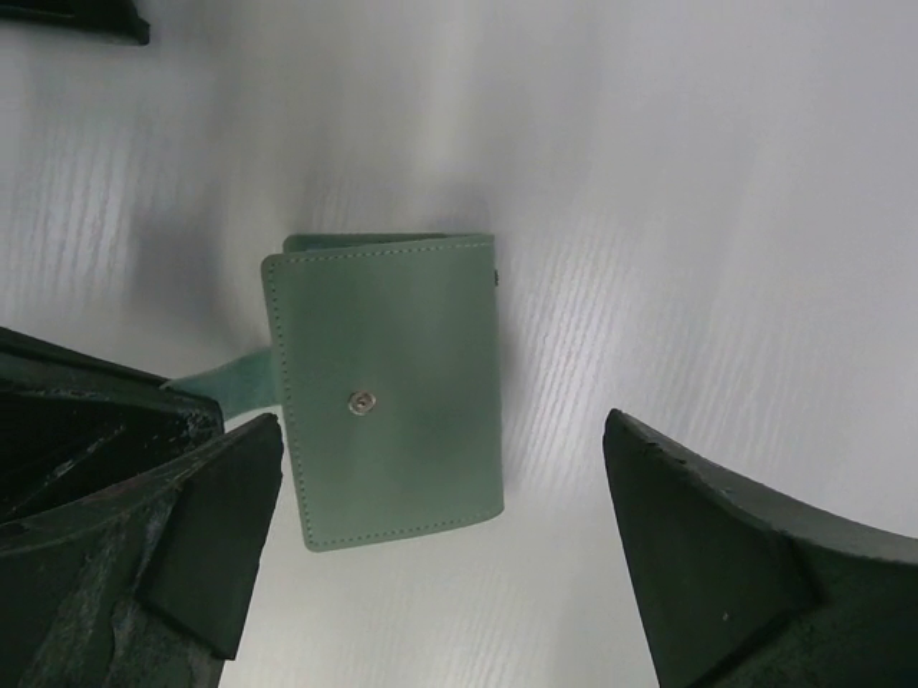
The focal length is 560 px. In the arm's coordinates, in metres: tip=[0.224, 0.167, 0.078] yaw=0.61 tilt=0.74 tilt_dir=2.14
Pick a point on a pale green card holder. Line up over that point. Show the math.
Pale green card holder: pixel (380, 366)
Spot straight below the gripper: (441, 389)
Error right in the picture ≈ -0.020 m
Error up in the picture ≈ 0.009 m
Picture right, in the arm's axes = (cos(yaw), sin(yaw)) = (cos(0.61), sin(0.61)) = (0.820, 0.573)
Picture up, in the arm's axes = (-sin(yaw), cos(yaw)) = (-0.573, 0.820)
Move = error right × picture right + error up × picture up = -0.020 × (0.820, 0.573) + 0.009 × (-0.573, 0.820) = (-0.022, -0.004) m
Target = tip + move = (0.224, 0.167) + (-0.022, -0.004) = (0.202, 0.163) m
Distance to move = √((-0.022)² + (-0.004)²) = 0.022 m
Lined up already (within 0.02 m)? 0.022 ≥ 0.02, so no
